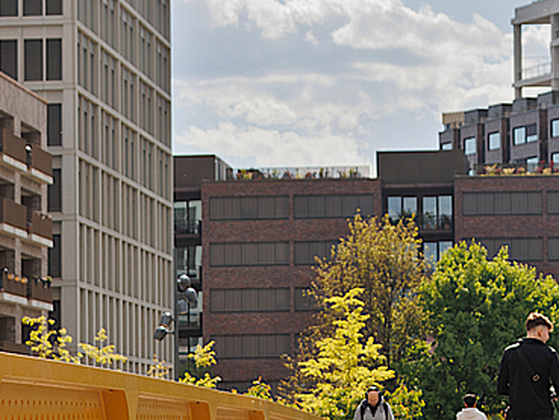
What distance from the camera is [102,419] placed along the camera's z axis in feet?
39.4

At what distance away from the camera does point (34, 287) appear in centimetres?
8009

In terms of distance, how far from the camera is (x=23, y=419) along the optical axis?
9910mm

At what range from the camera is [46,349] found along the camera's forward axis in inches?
2997

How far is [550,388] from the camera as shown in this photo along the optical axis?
45.8ft

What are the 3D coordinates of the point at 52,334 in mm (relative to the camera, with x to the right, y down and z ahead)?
(-10097, 5547, 78968)

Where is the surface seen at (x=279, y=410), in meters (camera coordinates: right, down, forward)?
(0.00, 2.33, 20.42)

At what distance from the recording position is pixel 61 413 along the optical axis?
10865 millimetres

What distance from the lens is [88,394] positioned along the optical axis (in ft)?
38.3

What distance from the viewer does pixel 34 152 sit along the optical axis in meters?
80.9

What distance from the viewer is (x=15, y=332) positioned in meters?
78.7

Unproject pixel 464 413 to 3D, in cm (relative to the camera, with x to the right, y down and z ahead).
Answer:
(353, 389, 3333)
